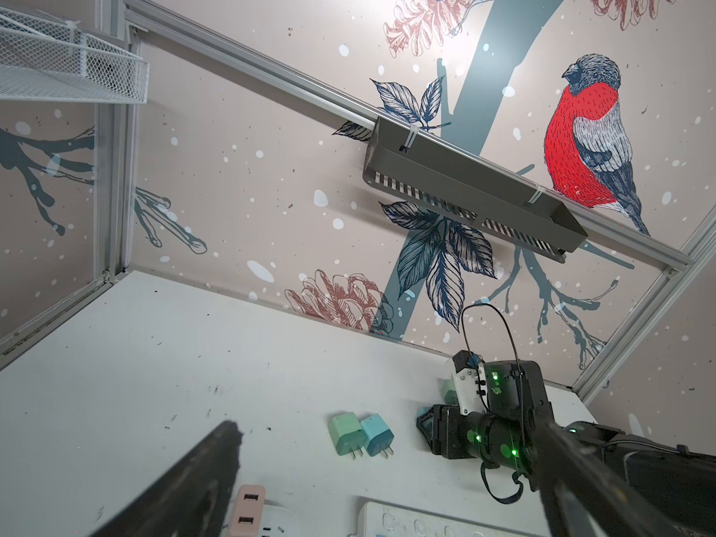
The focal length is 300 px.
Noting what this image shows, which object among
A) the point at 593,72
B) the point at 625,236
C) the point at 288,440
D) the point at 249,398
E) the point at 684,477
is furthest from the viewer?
the point at 625,236

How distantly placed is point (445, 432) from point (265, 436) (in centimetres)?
26.0

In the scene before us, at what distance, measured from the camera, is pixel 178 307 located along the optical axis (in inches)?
23.12

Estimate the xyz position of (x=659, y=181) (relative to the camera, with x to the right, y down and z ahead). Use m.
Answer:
(0.666, -0.180, 0.601)

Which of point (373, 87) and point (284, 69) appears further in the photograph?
point (373, 87)

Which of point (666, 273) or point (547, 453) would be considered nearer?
point (547, 453)

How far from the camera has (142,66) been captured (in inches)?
17.78

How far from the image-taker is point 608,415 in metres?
0.758

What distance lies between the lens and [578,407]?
2.469 feet

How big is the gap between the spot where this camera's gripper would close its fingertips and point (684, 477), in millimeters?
325

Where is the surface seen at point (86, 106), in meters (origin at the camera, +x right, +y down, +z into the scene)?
(-0.419, -0.237, 0.506)

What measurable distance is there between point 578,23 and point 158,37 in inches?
28.29

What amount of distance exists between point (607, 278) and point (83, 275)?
3.735ft

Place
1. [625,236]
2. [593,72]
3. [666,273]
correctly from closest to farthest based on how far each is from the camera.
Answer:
[593,72]
[625,236]
[666,273]

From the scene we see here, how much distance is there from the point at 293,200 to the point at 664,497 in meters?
0.637

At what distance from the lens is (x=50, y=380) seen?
41.8 cm

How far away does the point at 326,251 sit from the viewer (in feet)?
2.215

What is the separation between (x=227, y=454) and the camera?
0.093 m

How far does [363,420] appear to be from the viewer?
48.3 centimetres

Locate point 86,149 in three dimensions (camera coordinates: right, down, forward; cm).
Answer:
(-43.7, -18.1, 52.9)

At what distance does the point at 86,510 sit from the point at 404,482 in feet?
1.192

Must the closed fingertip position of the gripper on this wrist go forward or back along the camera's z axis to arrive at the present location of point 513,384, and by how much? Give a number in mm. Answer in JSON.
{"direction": "forward", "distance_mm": 278}

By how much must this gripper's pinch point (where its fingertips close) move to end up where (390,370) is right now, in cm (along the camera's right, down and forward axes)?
(6.5, 15.1, 54.1)

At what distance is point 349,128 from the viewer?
572 millimetres

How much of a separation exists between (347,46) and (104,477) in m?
0.641

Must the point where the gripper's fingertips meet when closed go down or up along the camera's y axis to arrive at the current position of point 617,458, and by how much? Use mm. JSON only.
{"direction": "down", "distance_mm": 123}

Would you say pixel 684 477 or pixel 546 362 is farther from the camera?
pixel 546 362
